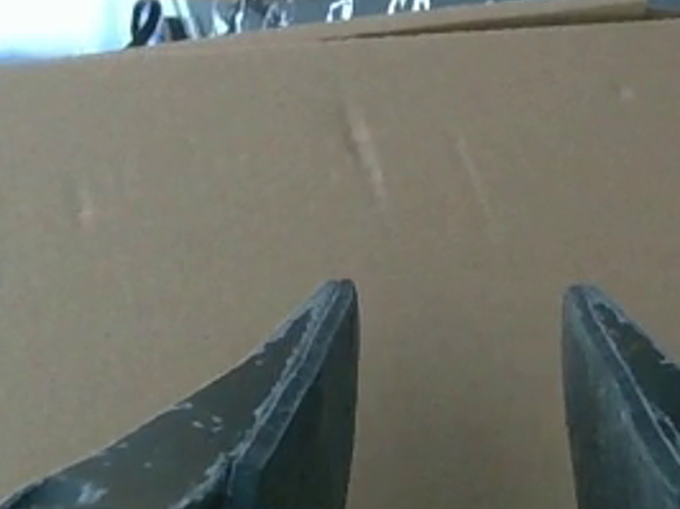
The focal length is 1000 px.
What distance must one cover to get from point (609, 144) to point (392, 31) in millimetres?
50

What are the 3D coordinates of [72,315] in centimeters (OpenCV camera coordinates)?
(-3.9, 0.9, 15.5)

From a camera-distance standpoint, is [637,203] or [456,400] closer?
[456,400]

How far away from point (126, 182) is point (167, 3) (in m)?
0.492

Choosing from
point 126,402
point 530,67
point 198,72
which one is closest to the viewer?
point 126,402

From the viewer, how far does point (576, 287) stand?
139 mm

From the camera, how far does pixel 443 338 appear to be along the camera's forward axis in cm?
16.7

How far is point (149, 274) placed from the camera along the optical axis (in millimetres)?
160

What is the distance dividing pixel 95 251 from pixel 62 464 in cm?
3.2

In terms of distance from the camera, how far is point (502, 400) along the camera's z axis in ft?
0.543

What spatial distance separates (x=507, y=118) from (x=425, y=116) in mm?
17

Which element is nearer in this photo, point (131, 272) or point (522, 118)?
point (131, 272)

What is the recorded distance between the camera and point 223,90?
0.590 feet

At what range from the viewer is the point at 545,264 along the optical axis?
0.588ft

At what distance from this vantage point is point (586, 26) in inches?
8.32

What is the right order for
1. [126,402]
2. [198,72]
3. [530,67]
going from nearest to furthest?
[126,402], [198,72], [530,67]

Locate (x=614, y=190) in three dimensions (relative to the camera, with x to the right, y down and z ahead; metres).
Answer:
(0.054, -0.012, 0.192)

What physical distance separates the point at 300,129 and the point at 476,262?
0.039 metres

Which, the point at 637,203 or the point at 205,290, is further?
the point at 637,203

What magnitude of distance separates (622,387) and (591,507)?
24 millimetres

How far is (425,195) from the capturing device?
0.588 feet

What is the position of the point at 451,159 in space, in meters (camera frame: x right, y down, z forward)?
(0.021, -0.018, 0.184)

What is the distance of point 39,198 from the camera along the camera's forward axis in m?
0.163
